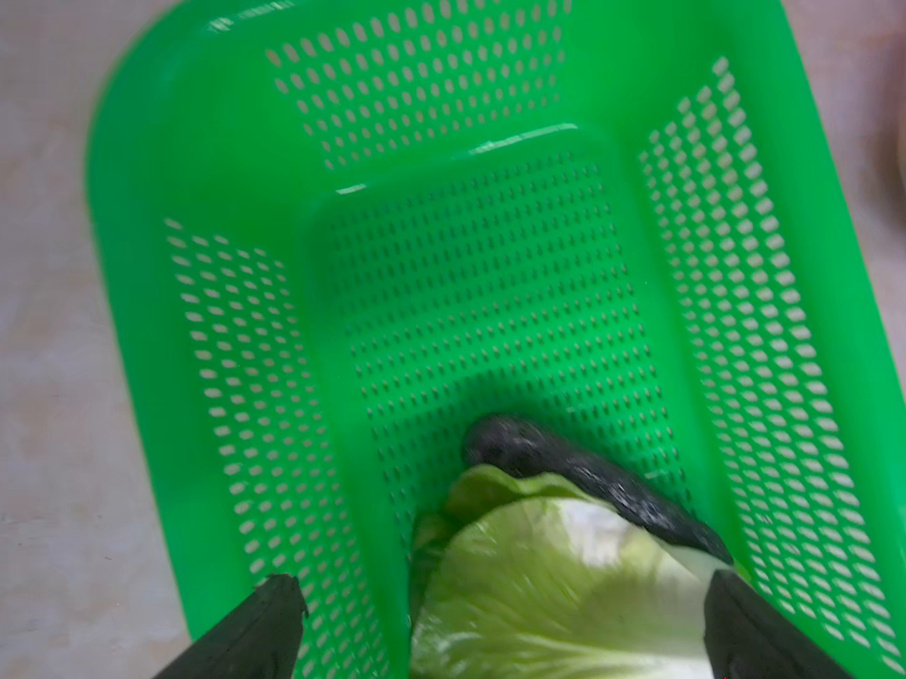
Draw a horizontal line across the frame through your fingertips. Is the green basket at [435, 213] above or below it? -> above
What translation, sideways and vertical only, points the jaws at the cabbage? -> 2.4 centimetres to the right, 7.3 centimetres down
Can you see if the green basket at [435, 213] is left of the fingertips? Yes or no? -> yes
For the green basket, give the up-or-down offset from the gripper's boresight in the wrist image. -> 4.8 centimetres up
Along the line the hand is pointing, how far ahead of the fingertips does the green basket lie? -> 19.5 centimetres
